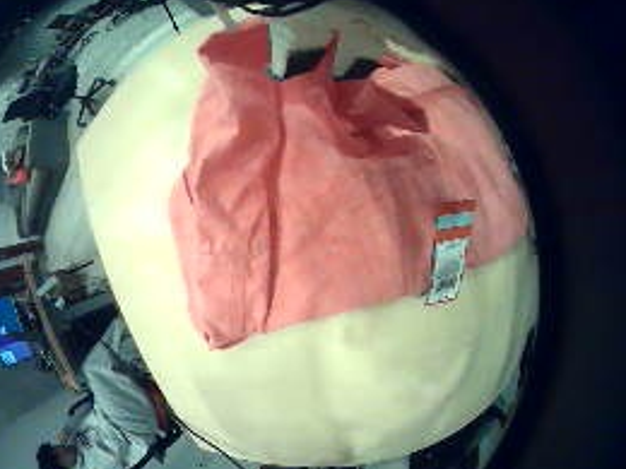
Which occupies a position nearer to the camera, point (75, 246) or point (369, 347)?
point (369, 347)

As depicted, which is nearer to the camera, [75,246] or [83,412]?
[83,412]

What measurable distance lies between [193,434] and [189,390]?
0.476 feet

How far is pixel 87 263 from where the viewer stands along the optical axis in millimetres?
588

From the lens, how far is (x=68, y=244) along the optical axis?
846mm

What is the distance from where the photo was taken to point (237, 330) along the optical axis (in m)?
0.120

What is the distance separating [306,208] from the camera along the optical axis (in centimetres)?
13.1

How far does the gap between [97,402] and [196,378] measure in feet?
3.026

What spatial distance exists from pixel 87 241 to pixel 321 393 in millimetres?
2313

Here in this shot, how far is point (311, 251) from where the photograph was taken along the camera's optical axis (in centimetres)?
13.7

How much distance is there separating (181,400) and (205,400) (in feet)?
0.221

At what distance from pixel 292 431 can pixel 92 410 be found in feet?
4.216

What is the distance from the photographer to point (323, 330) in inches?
6.60

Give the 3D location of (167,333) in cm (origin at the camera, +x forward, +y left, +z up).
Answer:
(16.3, 18.9, -13.3)

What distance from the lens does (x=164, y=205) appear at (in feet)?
0.529

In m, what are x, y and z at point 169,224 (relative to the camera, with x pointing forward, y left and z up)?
(0.161, 0.153, 0.020)

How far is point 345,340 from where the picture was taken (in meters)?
0.168

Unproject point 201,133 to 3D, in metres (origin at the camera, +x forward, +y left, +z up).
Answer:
(0.143, 0.089, 0.103)

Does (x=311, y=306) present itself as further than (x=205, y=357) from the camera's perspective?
No

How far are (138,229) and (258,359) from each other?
0.231m

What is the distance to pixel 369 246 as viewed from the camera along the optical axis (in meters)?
0.134
